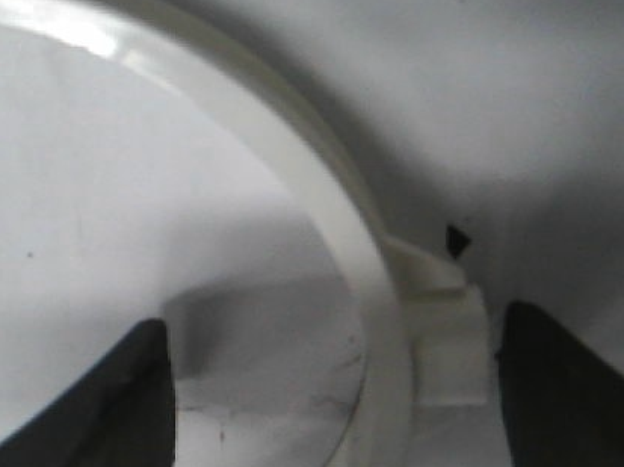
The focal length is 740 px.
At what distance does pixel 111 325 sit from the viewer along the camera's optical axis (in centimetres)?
13.3

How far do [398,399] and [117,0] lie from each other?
0.230 ft

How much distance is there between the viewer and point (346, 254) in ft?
0.35

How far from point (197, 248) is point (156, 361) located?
0.092 ft

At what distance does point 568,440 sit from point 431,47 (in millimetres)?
59

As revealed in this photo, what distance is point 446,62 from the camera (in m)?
0.11

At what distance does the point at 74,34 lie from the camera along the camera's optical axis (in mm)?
95

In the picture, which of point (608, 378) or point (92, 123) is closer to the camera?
point (608, 378)

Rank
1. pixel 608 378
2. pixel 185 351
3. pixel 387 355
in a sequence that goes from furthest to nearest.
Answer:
1. pixel 185 351
2. pixel 387 355
3. pixel 608 378

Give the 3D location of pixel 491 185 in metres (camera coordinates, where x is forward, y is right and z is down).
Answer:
(0.121, 0.029, -0.008)

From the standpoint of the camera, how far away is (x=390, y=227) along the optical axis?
0.12 meters

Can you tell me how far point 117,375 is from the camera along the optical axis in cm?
9.6

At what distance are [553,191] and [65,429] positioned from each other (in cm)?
8.1

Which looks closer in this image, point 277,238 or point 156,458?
point 156,458

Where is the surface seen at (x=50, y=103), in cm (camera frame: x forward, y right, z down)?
(11.8, -4.1, -2.1)

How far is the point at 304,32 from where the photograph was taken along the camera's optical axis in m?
0.11

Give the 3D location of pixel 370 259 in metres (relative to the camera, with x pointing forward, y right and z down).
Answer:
(0.107, 0.008, 0.004)

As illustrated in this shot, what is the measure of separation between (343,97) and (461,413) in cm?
6.2

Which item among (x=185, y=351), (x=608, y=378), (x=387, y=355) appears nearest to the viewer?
(x=608, y=378)

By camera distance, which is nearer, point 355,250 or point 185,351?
point 355,250

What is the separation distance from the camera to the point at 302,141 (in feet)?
0.33

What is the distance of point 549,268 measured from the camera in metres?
0.13
